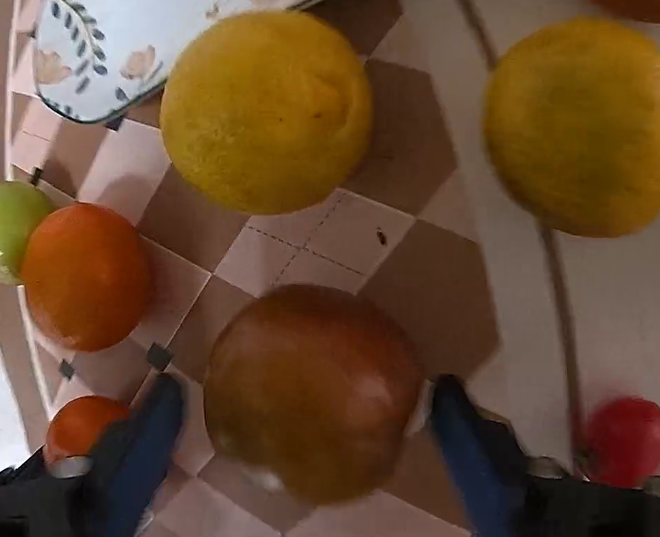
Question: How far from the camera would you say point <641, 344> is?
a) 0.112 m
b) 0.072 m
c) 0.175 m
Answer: a

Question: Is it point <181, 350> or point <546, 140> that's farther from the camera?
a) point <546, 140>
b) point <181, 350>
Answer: b

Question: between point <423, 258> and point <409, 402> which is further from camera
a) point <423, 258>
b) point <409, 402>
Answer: a

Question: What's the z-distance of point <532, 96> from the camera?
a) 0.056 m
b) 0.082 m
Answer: b

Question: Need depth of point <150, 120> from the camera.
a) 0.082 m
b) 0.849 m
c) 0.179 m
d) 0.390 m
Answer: c

